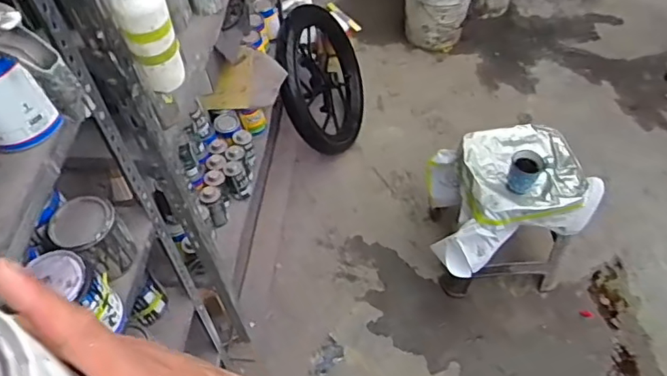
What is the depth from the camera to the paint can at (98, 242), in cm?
85.8
